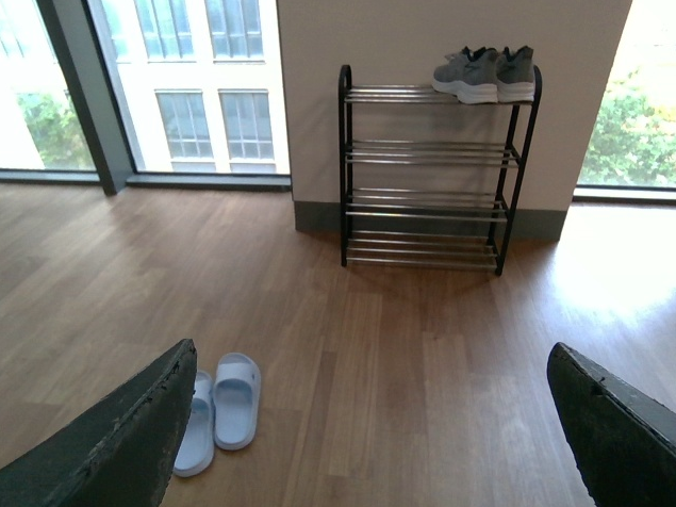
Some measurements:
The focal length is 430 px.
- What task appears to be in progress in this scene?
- The task appears to be tidying footwear onto a rack.
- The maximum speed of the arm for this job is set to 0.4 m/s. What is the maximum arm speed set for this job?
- 0.4 m/s
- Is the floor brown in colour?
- Yes, it is brown.
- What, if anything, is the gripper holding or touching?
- The gripper is not holding or touching anything.
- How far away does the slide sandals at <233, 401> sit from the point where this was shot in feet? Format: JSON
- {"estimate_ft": 3}
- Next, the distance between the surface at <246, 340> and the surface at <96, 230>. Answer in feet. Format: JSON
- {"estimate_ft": 3}
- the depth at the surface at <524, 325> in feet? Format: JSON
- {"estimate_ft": 4}
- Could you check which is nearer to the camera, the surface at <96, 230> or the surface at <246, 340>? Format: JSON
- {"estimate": "surface at <246, 340>"}
